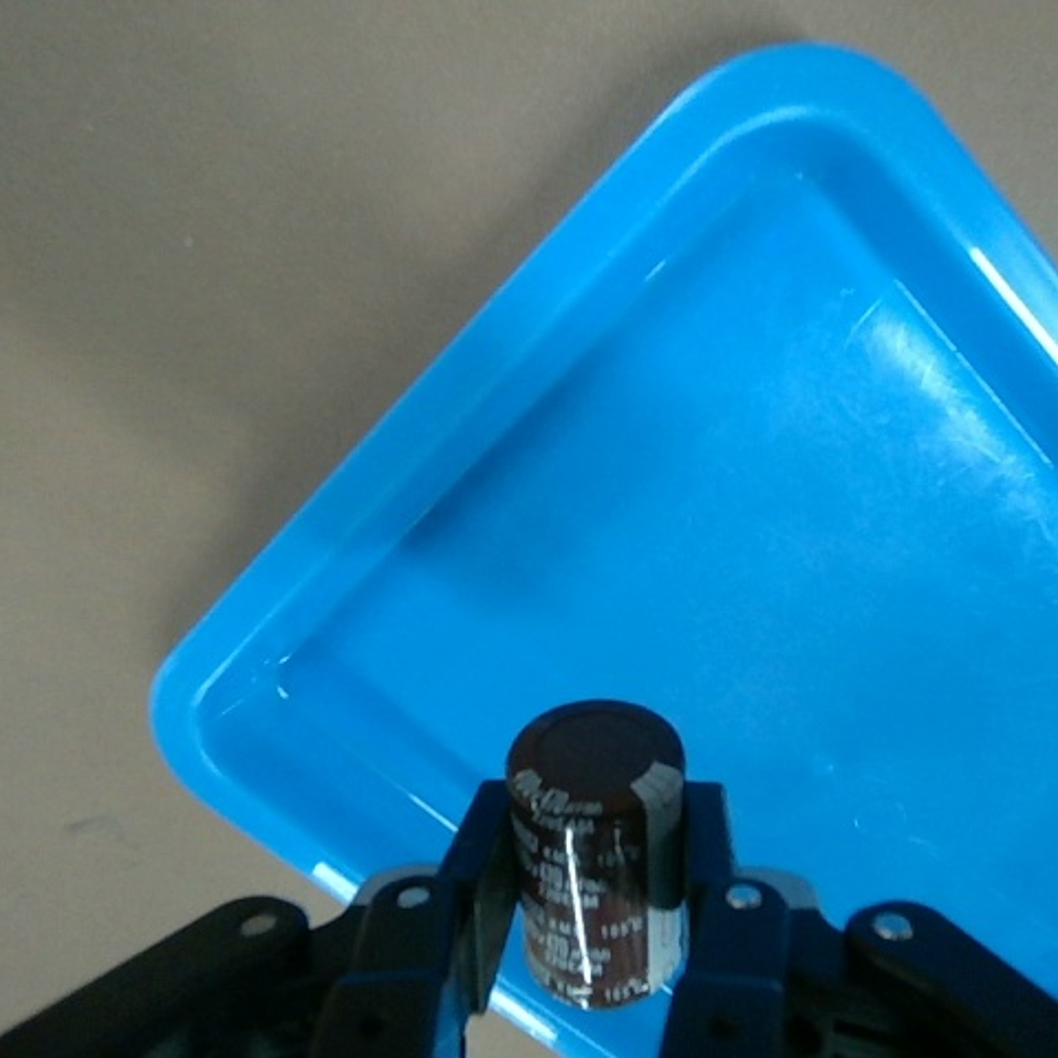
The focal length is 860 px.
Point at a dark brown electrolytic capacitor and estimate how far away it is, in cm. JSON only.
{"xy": [591, 849], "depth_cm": 13.2}
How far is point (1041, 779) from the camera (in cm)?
26.7
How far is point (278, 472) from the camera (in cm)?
24.0
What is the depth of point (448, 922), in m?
0.112
